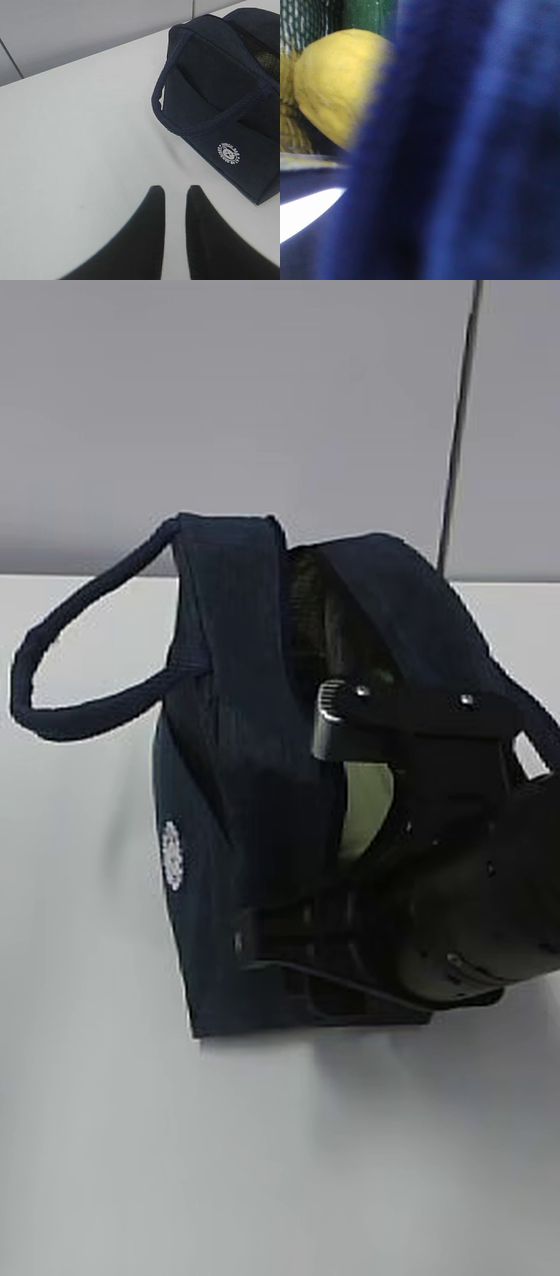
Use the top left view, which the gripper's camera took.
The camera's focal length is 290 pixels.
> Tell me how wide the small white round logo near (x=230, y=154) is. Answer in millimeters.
34 millimeters
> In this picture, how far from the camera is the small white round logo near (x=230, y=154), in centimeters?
38.0 centimeters
